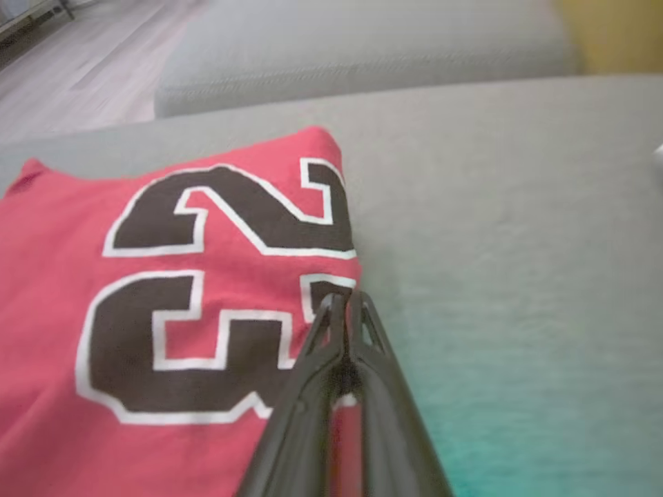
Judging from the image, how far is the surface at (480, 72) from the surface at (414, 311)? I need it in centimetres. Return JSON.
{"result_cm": 35}
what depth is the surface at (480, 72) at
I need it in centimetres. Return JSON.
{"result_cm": 38}
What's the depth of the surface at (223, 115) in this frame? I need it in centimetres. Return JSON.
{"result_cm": 29}
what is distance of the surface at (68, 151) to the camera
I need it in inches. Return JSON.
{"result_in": 11}
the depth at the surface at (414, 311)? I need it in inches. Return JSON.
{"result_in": 5}
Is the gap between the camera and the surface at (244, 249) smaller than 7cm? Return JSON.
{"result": false}
